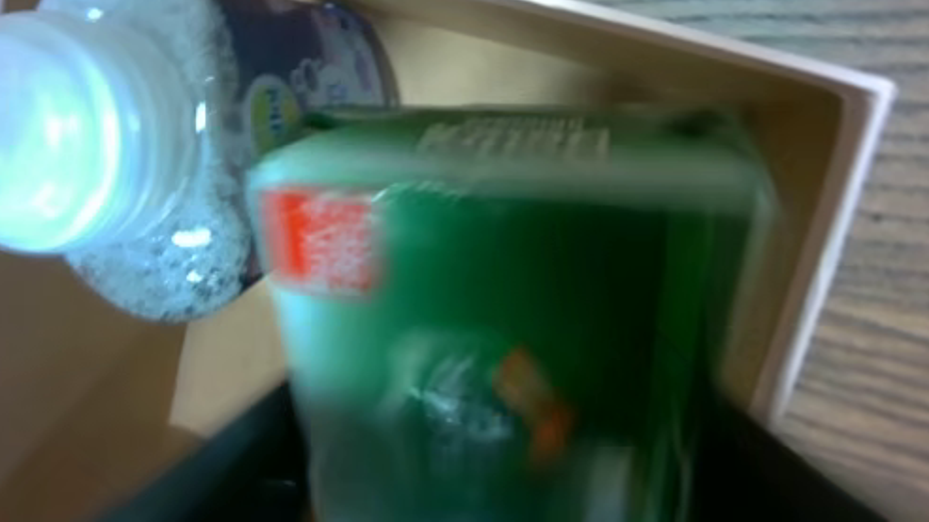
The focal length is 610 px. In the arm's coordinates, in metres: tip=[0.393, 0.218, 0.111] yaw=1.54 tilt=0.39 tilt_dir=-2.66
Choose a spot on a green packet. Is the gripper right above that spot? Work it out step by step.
Green packet: pixel (511, 315)
Going straight down, the gripper lands at: (485, 404)
Error right in the image ≈ 0.009 m
Error up in the image ≈ 0.024 m
Image right, in the arm's axes = (cos(yaw), sin(yaw)) = (cos(1.54), sin(1.54)) = (0.031, 1.000)
Image up, in the arm's axes = (-sin(yaw), cos(yaw)) = (-1.000, 0.031)
Move = error right × image right + error up × image up = 0.009 × (0.031, 1.000) + 0.024 × (-1.000, 0.031) = (-0.024, 0.010) m
Target = tip + move = (0.393, 0.218) + (-0.024, 0.010) = (0.369, 0.228) m
Length of the move = √((-0.024)² + 0.010²) = 0.026 m
Lined up (within 0.02 m)? 0.026 ≥ 0.02, so no
